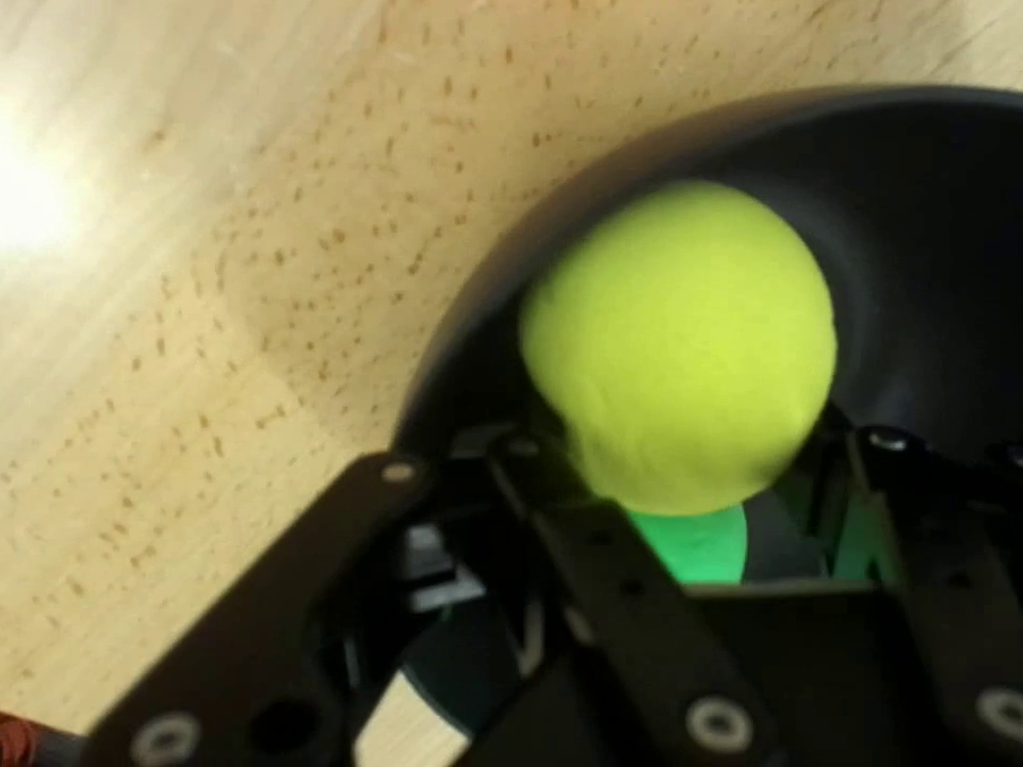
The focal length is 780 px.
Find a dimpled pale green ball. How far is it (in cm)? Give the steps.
Position in the image: (680, 344)
Edge pixels: (560, 415), (824, 282)
Apparent size = √((824 - 560)² + (415 - 282)²) = 296 px
True size ≈ 5.6 cm
Distance = focal length × true size / apparent size = 780 × 5.6 / 296 = 14.8 cm
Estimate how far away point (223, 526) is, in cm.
20.6
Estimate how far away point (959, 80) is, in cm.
17.7
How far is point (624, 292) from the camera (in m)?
0.139
